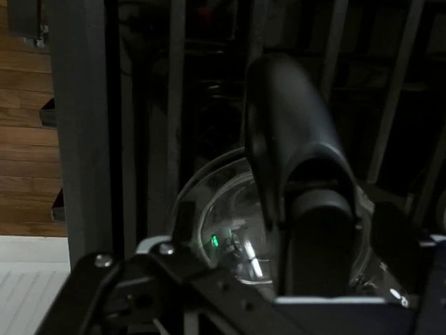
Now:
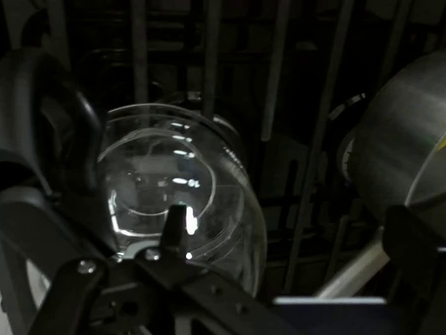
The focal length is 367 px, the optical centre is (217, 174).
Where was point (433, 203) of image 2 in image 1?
out of view
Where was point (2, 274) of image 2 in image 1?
hidden
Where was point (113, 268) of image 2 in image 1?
on the gripper
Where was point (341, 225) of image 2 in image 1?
hidden
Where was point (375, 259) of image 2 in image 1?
out of view
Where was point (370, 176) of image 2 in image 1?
out of view
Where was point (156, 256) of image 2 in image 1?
on the gripper
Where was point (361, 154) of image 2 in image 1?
out of view
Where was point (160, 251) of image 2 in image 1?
on the gripper
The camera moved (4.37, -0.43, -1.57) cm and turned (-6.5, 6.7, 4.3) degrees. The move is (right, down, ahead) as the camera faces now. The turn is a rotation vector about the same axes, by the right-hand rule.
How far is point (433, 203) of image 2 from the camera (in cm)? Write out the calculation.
Same point in image 1: out of view, so can't triangulate
Depth ≈ 38.5 cm
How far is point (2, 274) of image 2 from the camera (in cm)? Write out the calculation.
Same point in image 1: hidden, so can't triangulate
Depth ≈ 31.9 cm
